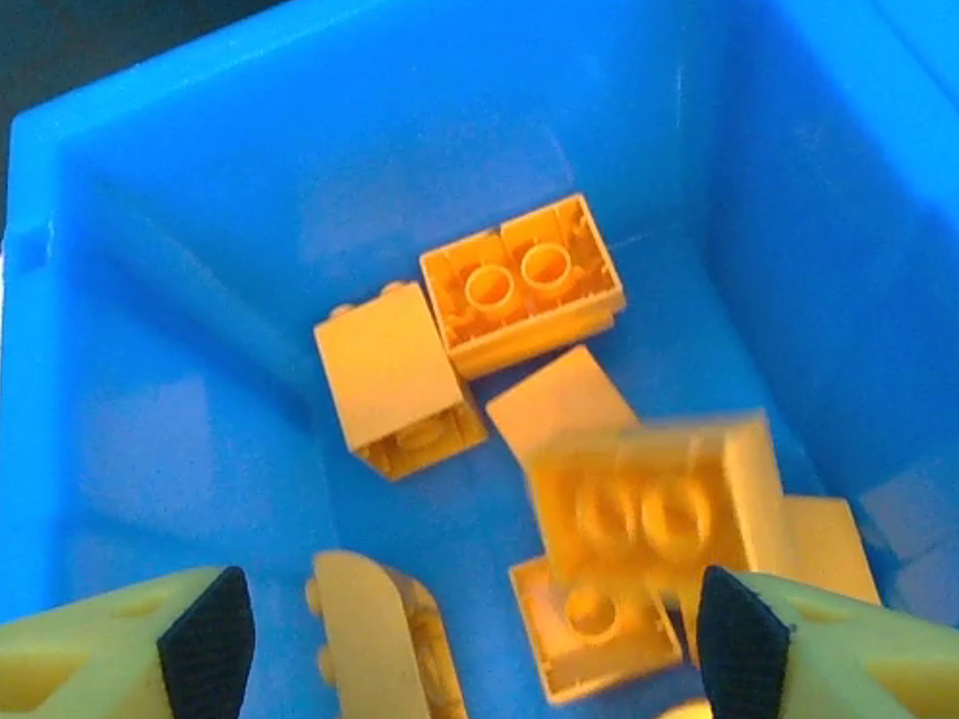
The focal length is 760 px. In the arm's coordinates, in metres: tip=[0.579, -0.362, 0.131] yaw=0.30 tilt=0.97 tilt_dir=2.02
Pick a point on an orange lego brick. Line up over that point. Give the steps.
Orange lego brick: pixel (569, 397)
Going straight down, the gripper lands at: (562, 666)
Gap right in the picture ≈ 0.006 m
Gap up in the picture ≈ 0.065 m
Picture right, in the arm's axes = (cos(yaw), sin(yaw)) = (cos(0.30), sin(0.30)) = (0.955, 0.296)
Picture up, in the arm's axes = (-sin(yaw), cos(yaw)) = (-0.296, 0.955)
Move = gap right * picture right + gap up * picture up = 0.006 * (0.955, 0.296) + 0.065 * (-0.296, 0.955) = (-0.014, 0.064) m
New position = tip + move = (0.579, -0.362) + (-0.014, 0.064) = (0.565, -0.298) m
Length of the move = sqrt((-0.014)^2 + 0.064^2) = 0.066 m
Lined up before moving (within 0.02 m)? 0.066 >= 0.02, so no
